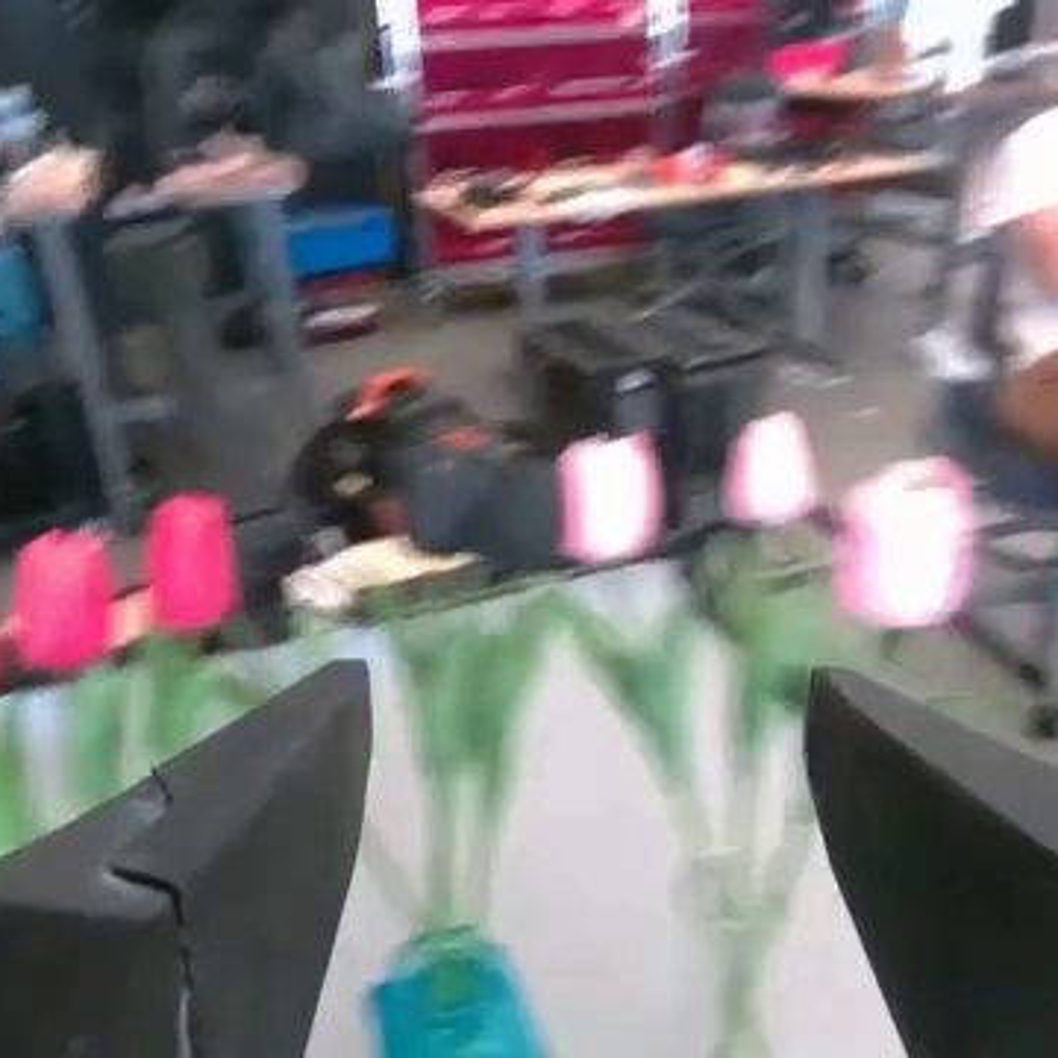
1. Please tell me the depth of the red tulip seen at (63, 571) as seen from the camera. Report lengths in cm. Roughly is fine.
32 cm
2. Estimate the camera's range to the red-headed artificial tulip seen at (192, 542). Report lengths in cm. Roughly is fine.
36 cm
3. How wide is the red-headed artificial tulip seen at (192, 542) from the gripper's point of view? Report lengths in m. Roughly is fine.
0.03 m
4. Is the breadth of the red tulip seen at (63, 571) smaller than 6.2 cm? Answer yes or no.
yes
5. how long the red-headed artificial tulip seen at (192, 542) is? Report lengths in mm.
52 mm
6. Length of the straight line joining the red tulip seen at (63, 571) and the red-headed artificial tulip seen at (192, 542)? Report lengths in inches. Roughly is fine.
2 in
